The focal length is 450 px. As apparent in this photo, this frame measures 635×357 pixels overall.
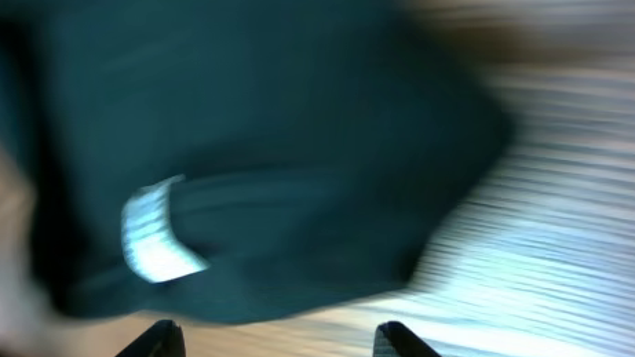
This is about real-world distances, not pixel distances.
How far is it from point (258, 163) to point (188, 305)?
0.328 ft

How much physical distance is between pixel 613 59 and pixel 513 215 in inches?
2.12

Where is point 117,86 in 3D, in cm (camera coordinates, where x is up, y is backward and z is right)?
(4.5, -21.2, -9.8)

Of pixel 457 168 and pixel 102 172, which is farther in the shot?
pixel 102 172

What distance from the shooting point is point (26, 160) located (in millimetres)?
259

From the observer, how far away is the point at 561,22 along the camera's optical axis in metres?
0.130

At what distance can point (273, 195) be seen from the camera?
186 mm

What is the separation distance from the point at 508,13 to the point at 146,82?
0.151m

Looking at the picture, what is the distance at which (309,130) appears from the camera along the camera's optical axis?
0.173 meters

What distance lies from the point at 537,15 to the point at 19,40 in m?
0.249

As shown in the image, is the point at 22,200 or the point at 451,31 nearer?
the point at 451,31

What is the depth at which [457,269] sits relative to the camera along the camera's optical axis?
17.0 cm

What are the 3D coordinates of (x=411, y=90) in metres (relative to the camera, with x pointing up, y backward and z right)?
(0.030, -0.155, 0.031)

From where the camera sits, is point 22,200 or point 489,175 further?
point 22,200

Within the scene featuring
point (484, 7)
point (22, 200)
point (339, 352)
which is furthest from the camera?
point (22, 200)

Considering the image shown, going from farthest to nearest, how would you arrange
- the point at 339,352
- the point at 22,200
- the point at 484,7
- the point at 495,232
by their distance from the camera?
1. the point at 22,200
2. the point at 339,352
3. the point at 495,232
4. the point at 484,7

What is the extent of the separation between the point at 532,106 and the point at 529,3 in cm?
3.0

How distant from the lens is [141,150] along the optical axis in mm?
216

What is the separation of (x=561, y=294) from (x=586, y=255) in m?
0.017

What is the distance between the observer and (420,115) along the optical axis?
156 mm

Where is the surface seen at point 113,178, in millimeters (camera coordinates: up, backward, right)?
(0, -232, -110)

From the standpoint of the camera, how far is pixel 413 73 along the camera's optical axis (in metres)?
0.153

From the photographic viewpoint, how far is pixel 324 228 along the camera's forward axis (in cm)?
18.3
